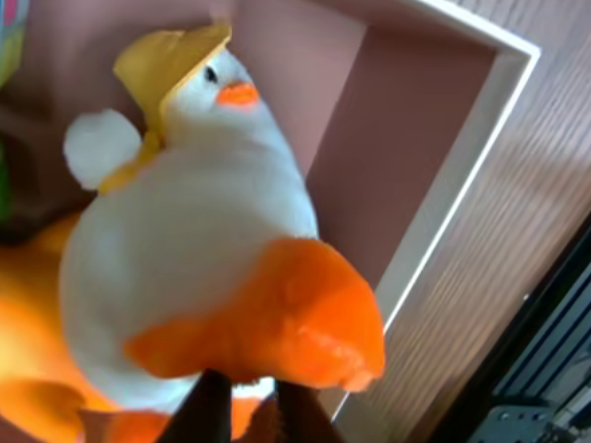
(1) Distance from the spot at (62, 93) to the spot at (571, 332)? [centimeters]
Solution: Best guess: 36.6 centimeters.
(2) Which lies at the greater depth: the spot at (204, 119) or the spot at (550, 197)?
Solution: The spot at (550, 197) sits farther back.
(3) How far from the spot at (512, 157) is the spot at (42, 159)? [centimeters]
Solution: Estimated: 24.0 centimeters.
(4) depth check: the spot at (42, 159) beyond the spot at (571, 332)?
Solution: no
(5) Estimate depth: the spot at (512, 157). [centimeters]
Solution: Approximately 25.3 centimeters.
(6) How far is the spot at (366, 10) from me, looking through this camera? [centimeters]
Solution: It's 14.7 centimeters away.
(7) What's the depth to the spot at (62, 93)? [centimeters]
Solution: Around 16.4 centimeters.
